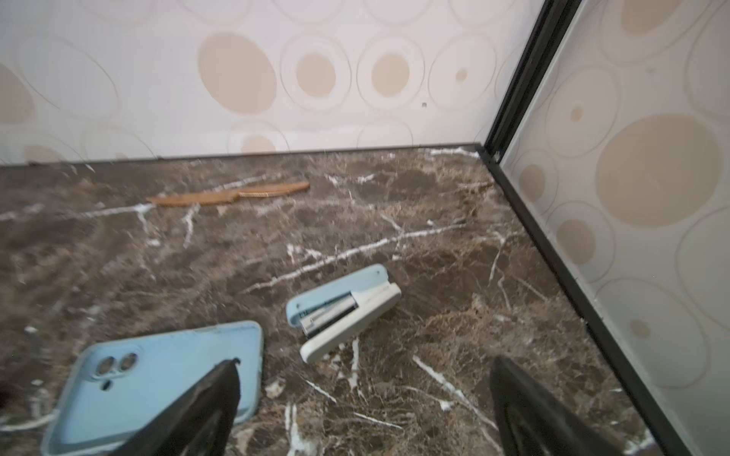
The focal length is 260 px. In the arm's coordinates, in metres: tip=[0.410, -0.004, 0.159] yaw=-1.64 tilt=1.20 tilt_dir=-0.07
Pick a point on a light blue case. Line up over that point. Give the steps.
Light blue case: at (100, 417)
Where the gripper would land: (360, 424)
Offset right in the picture ≈ -0.207 m
Offset up in the picture ≈ 0.005 m
Picture right, in the arm's axes = (cos(yaw), sin(yaw)) = (cos(-1.64), sin(-1.64)) = (-0.069, -0.998)
Picture up, in the arm's axes = (-sin(yaw), cos(yaw)) = (0.998, -0.069)
Move = offset right × picture right + offset up × picture up = -0.207 × (-0.069, -0.998) + 0.005 × (0.998, -0.069) = (0.019, 0.206) m
Target = tip + move = (0.410, -0.004) + (0.019, 0.206) = (0.429, 0.202) m
Length of the move = √(0.019² + 0.206²) = 0.207 m
Lined up already (within 0.02 m)? 0.207 ≥ 0.02, so no
